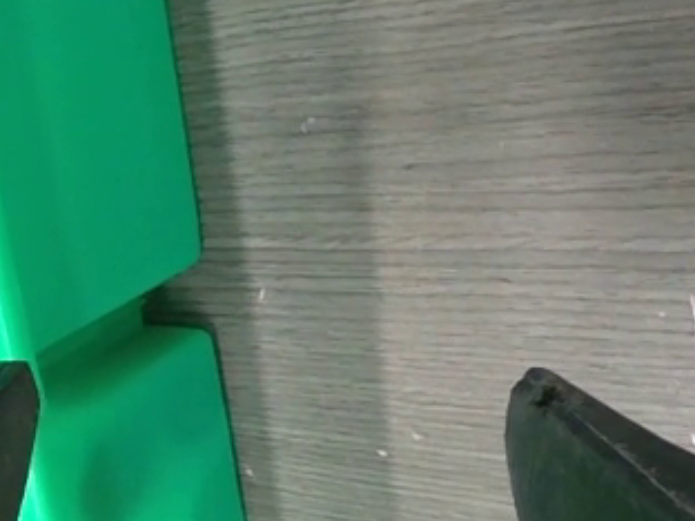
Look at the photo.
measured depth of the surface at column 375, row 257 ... 23.1 centimeters
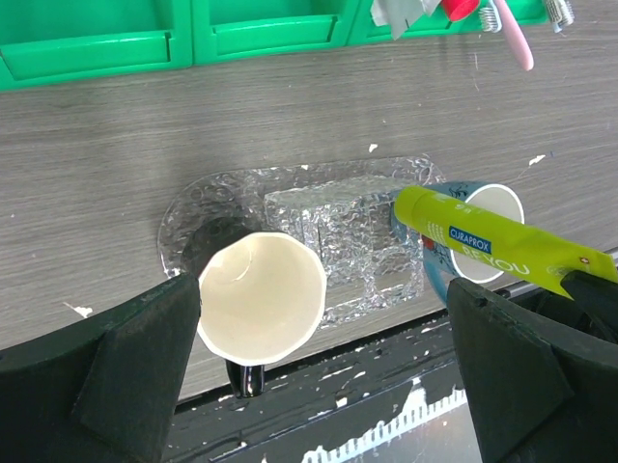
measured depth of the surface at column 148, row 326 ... 10.9 centimeters
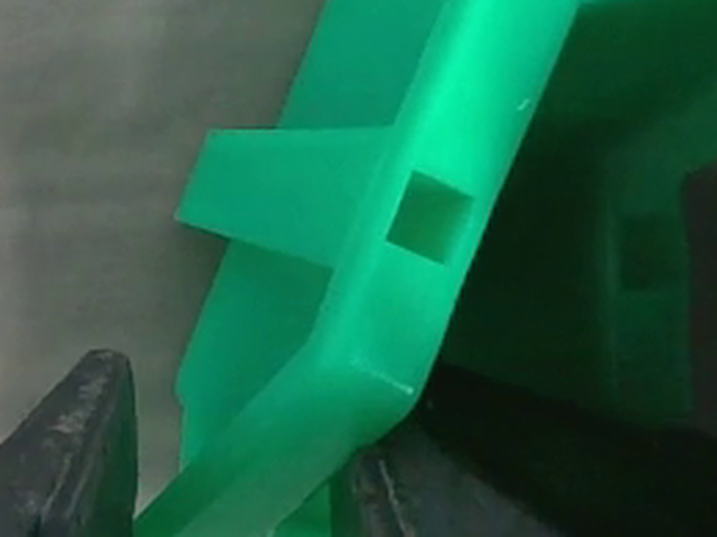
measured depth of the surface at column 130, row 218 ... 17.2 centimeters
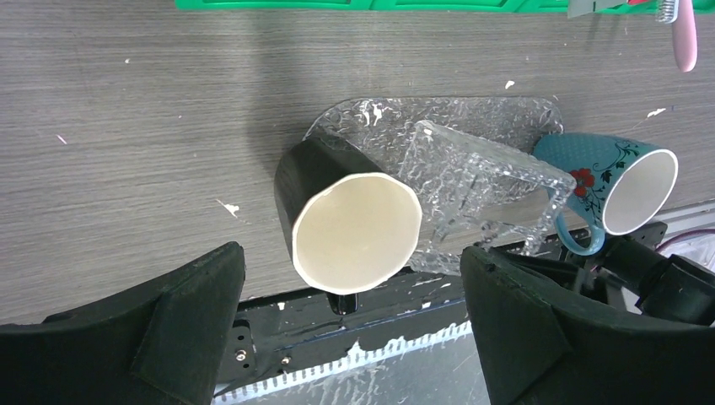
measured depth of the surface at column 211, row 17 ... 24.2 centimeters
